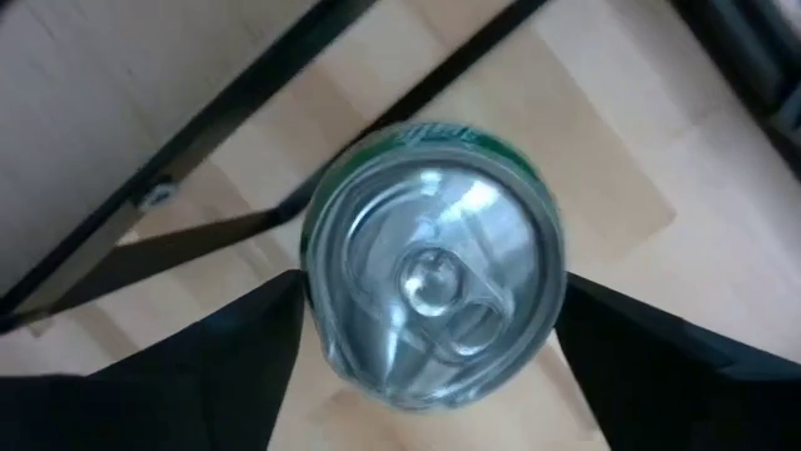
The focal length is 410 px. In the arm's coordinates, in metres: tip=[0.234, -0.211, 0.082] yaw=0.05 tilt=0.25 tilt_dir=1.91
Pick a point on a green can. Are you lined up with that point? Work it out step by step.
Green can: pixel (432, 283)
Spot straight below the gripper: (439, 293)
Offset right in the image ~ -0.002 m
Offset up in the image ~ 0.007 m
Image right, in the arm's axes = (cos(yaw), sin(yaw)) = (cos(0.05), sin(0.05)) = (0.999, 0.050)
Image up, in the arm's axes = (-sin(yaw), cos(yaw)) = (-0.050, 0.999)
Move = offset right * image right + offset up * image up = -0.002 * (0.999, 0.050) + 0.007 * (-0.050, 0.999) = (-0.002, 0.007) m
Target = tip + move = (0.234, -0.211) + (-0.002, 0.007) = (0.232, -0.204) m
Distance to move = sqrt((-0.002)**2 + 0.007**2) = 0.007 m
Lined up (within 0.02 m)? 0.007 < 0.02, so yes
